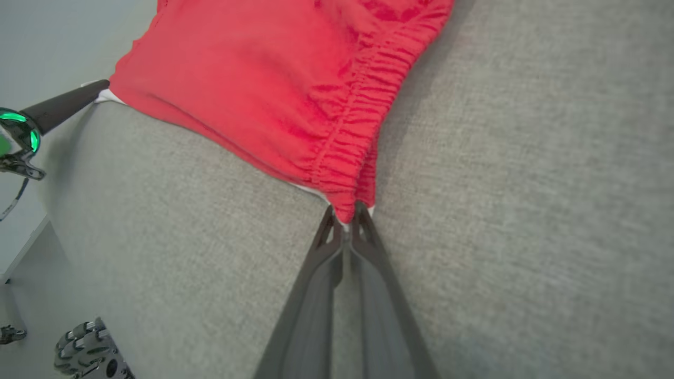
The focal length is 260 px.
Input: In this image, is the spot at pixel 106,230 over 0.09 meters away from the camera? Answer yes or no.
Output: Yes.
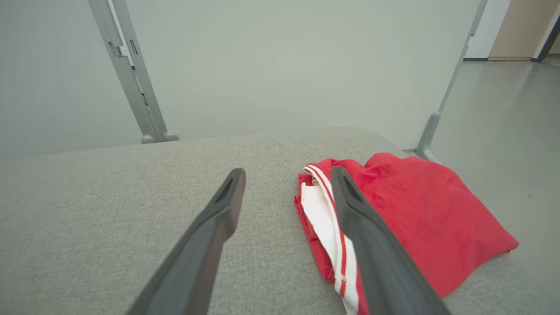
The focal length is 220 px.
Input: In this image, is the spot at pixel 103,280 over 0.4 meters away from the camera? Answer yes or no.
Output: No.
